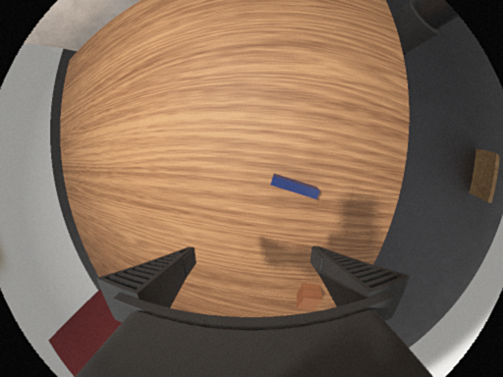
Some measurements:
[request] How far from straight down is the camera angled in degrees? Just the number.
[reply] 19
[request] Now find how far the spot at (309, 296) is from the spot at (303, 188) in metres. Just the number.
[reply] 0.198
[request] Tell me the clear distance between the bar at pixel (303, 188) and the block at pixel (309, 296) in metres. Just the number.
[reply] 0.176
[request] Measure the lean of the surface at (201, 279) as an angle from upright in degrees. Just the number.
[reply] 90
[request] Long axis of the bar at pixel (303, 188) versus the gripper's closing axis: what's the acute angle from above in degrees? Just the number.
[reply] 15
